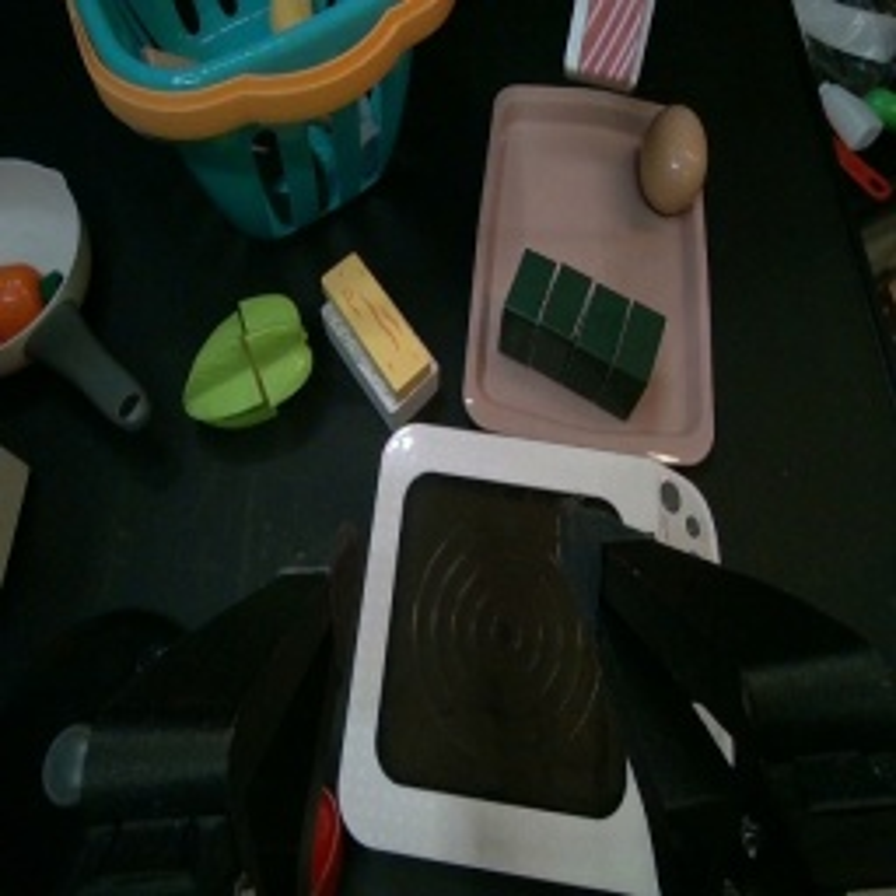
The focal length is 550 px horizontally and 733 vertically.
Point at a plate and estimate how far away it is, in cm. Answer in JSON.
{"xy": [561, 180], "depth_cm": 37.4}
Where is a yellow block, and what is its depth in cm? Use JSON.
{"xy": [362, 302], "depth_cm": 30.6}
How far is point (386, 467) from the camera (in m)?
0.274
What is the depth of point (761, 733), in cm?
7.1
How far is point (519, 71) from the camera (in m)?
0.407
